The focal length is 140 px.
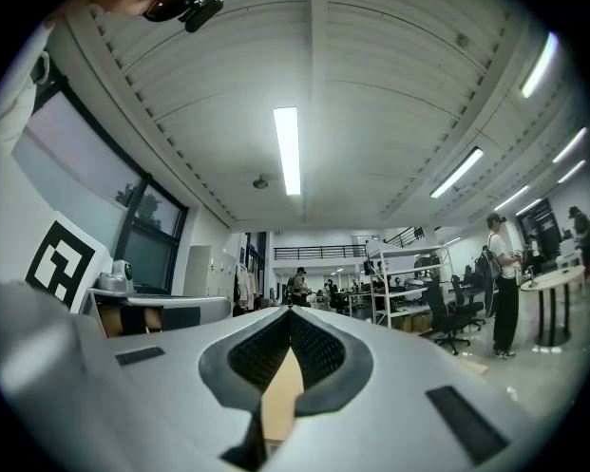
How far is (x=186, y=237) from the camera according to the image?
195.3 cm

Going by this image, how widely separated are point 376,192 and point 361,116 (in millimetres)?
1534

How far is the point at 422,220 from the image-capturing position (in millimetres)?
3096

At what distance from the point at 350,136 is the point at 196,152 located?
6.403ft

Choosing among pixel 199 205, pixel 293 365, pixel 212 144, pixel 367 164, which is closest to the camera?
pixel 293 365

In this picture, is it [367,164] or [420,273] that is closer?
[367,164]

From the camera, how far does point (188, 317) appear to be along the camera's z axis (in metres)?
0.102

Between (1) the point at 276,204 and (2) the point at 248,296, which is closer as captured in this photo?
(1) the point at 276,204

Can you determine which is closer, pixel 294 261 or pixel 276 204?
pixel 276 204

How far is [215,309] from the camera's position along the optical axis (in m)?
0.131

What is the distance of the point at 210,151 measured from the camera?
60.70 inches

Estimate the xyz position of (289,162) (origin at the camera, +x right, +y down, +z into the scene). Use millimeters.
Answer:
(-58, -770, 1417)

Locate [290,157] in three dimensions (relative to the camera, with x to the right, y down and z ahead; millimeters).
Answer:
(-45, -799, 1349)

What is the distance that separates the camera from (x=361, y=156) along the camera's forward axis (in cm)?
170.6

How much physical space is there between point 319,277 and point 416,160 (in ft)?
16.907

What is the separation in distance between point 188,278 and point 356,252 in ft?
17.955

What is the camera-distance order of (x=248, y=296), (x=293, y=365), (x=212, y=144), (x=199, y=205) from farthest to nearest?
(x=248, y=296), (x=199, y=205), (x=212, y=144), (x=293, y=365)

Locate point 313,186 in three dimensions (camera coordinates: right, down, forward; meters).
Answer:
(0.288, -0.785, 2.211)

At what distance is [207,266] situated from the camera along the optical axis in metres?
1.780

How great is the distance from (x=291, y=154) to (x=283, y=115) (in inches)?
15.96

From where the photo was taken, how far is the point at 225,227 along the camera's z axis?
3090 millimetres

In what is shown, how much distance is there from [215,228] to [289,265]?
11.069 feet

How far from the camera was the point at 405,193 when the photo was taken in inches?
89.64
